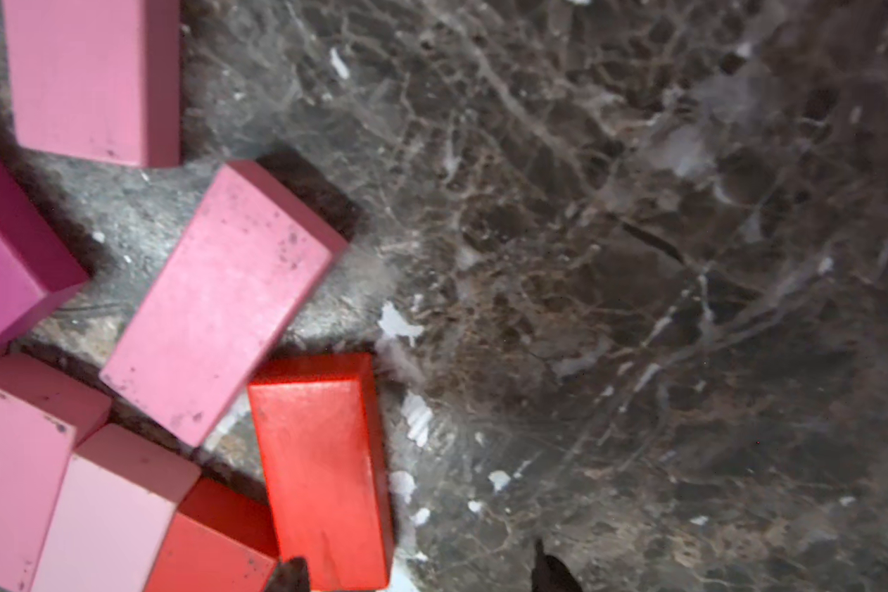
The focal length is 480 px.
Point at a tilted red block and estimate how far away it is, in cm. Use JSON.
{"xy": [325, 467], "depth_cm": 12.0}
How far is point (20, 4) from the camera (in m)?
0.094
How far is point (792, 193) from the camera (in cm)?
10.7
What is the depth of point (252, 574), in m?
0.131
